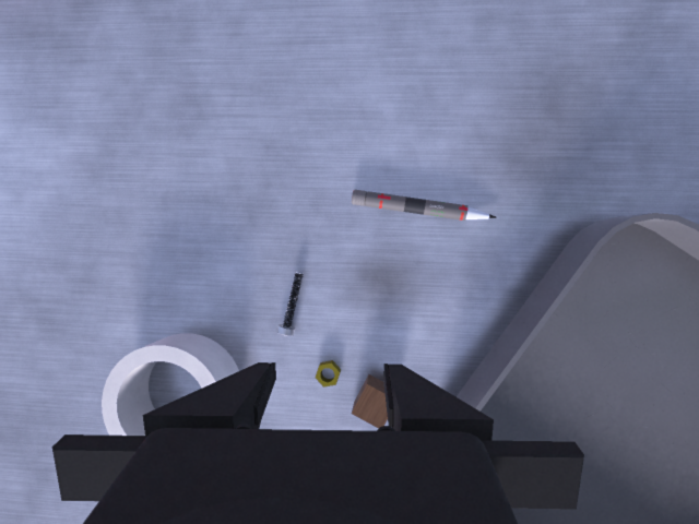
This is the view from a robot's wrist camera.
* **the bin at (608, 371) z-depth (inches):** 14.6
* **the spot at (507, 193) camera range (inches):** 14.8
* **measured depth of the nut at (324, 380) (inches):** 15.4
